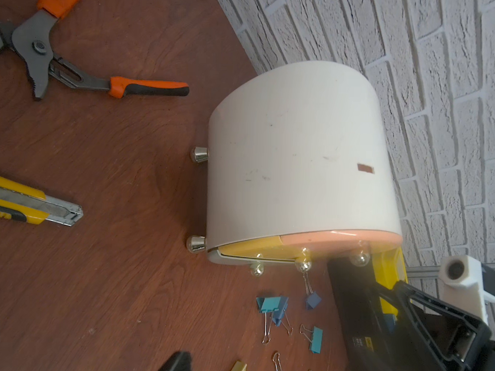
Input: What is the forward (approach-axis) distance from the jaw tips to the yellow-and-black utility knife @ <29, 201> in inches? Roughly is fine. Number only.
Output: 5
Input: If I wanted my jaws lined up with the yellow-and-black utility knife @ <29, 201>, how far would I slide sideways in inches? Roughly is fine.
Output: left 8
